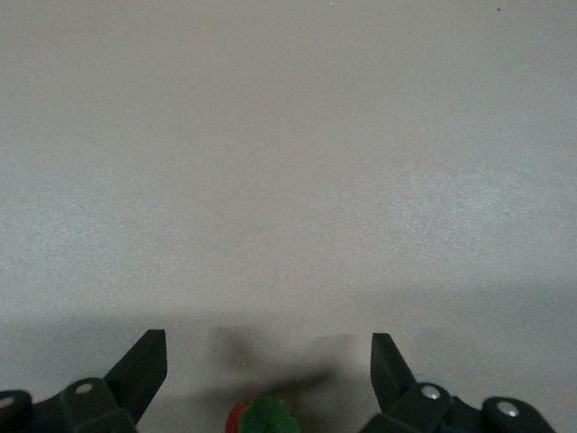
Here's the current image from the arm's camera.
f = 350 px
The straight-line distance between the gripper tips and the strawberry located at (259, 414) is 27 mm.
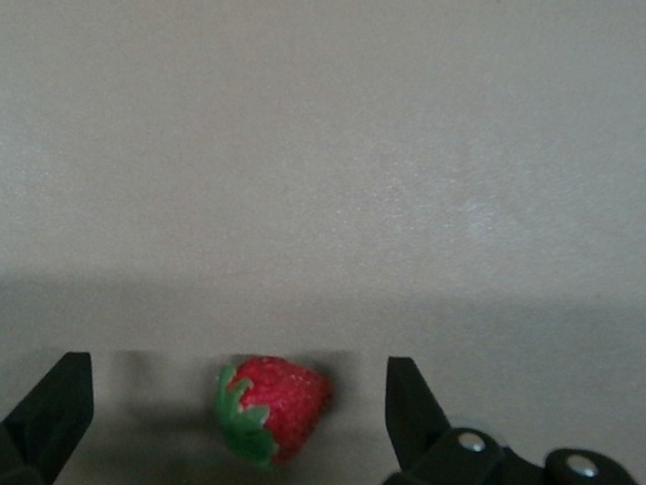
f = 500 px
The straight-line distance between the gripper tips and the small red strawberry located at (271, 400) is 21 mm.
